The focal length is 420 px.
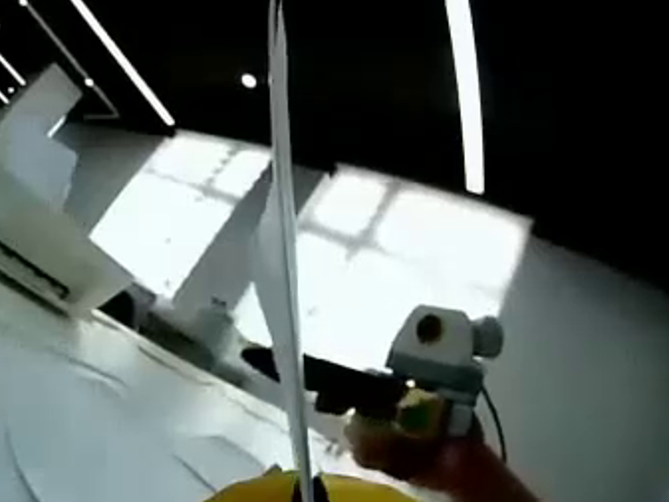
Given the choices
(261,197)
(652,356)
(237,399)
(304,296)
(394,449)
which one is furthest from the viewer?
(261,197)

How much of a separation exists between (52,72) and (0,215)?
5442 millimetres

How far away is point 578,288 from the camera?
2519 millimetres

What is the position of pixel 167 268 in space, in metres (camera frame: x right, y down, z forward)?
(-1.491, 0.149, 3.557)

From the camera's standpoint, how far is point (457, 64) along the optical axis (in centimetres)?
195.1

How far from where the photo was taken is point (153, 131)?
4985 millimetres

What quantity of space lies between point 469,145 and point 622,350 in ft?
5.394

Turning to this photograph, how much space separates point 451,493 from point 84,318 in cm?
76.3

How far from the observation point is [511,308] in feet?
8.489

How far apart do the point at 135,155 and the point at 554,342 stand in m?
4.923

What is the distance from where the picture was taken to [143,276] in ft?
11.822

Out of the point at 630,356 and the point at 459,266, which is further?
the point at 459,266

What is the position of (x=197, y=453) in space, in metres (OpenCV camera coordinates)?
(-0.153, 0.228, 0.417)

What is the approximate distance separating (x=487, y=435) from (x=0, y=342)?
247.5 cm

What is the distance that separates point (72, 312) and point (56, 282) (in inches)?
3.75

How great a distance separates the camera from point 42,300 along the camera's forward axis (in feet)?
1.972

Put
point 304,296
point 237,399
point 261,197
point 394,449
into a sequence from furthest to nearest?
1. point 261,197
2. point 304,296
3. point 237,399
4. point 394,449

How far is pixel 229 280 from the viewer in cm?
330.0

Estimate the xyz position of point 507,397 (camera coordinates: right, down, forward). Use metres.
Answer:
(1.063, 0.867, 2.283)

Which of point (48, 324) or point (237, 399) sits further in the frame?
point (237, 399)

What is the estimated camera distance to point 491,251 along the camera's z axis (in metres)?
2.858

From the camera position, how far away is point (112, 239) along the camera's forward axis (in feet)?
13.222
